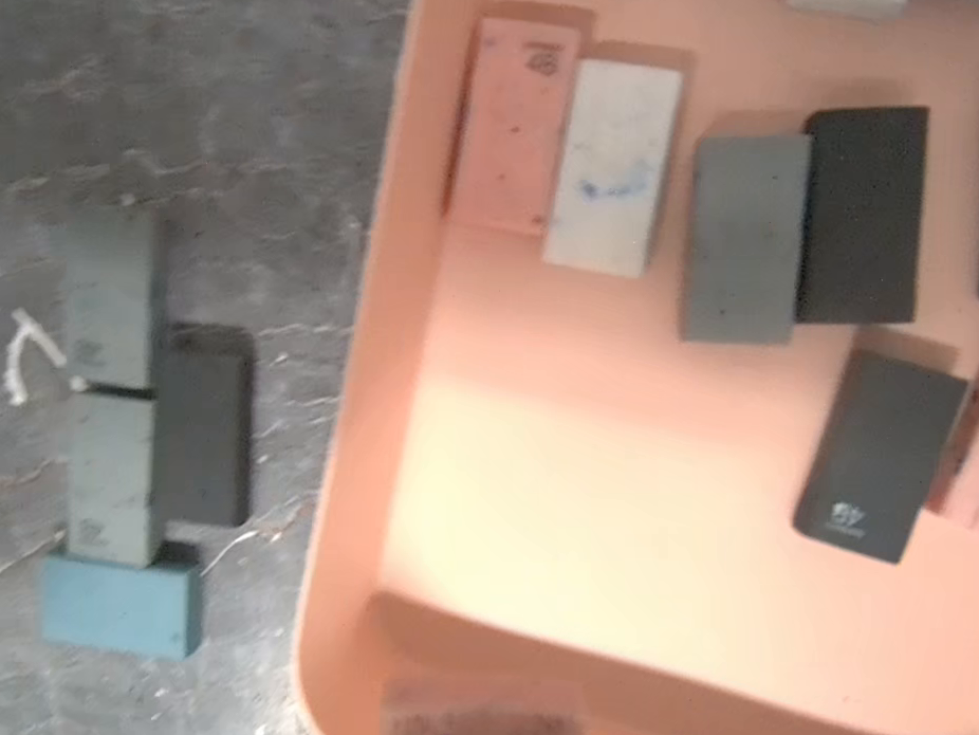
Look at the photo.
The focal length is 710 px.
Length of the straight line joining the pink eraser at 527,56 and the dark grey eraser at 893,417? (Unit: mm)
Around 120 millimeters, point to point.
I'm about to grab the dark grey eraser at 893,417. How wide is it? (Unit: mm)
Looks like 28 millimeters.
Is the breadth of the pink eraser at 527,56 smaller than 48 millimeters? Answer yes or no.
Yes.
